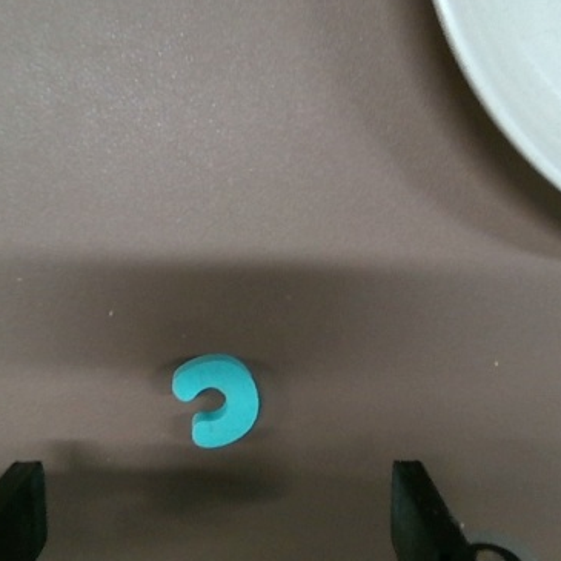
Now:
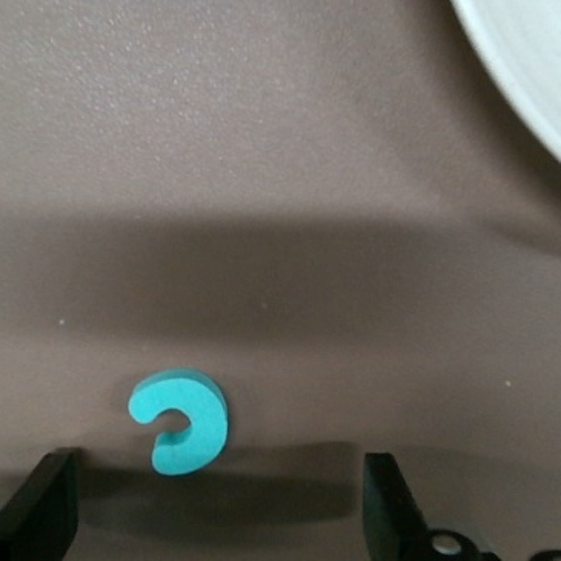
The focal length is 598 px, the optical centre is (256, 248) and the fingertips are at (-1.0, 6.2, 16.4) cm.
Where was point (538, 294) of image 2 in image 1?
[521, 287]
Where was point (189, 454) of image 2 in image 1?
[224, 428]
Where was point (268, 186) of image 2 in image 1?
[291, 194]
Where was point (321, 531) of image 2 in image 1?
[344, 510]
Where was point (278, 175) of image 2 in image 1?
[300, 184]
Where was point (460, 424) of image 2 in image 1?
[465, 413]
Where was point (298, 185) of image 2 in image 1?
[317, 192]
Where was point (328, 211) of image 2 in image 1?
[342, 215]
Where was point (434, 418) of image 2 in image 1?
[442, 407]
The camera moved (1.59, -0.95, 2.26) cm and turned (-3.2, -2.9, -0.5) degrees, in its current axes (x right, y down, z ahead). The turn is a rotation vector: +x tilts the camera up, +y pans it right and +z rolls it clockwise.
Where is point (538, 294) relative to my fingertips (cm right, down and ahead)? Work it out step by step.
Match in image 1: (521, 287)
Lens distortion: small
With the camera's turn undone = (521, 287) rotated by (3.2, 2.9, 0.5) degrees = (557, 257)
Shift in y = 257 - 294 = -37 px
Pixels from centre = 257 - 248 = 9 px
Depth = (focal length · move down - pixels from centre · move ahead) / shift = (598 · (-0.95) - 9 · 2.26) / (-37) = (-568.1 - 20.34) / (-37) = -588.44 / (-37) = 15.9 cm
Right of the camera = (x - centre x) · depth / focal length = (538 - 256) · 15.9 / 598 = 7.5 cm
Down from the camera = (y - centre y) · depth / focal length = (294 - 248) · 15.9 / 598 = 1.2 cm
From the fingertips = (right, down, depth) - fingertips = (7.5, 1.2, 15.9) - (-1.0, 6.2, 16.4) = (8.5, -5.0, -0.5) cm
Between the fingers? no
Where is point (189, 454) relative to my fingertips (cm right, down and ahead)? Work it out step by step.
Match in image 1: (224, 428)
Lens distortion: small
With the camera's turn undone = (224, 428) rotated by (3.2, 2.9, 0.5) degrees = (253, 392)
Shift in x = 253 - 189 = 64 px
Pixels from centre = 253 - 256 = -3 px
Depth = (focal length · move right - pixels from centre · move ahead) / shift = (598 · 1.59 - (-3) · 2.26) / 64 = (950.82 - (-6.78)) / 64 = 957.6 / 64 = 15.0 cm
Right of the camera = (x - centre x) · depth / focal length = (189 - 256) · 15.0 / 598 = -1.7 cm
Down from the camera = (y - centre y) · depth / focal length = (454 - 248) · 15.0 / 598 = 5.2 cm
From the fingertips = (right, down, depth) - fingertips = (-1.7, 5.2, 15.0) - (-1.0, 6.2, 16.4) = (-0.7, -1.0, -1.4) cm
Between the fingers? maybe
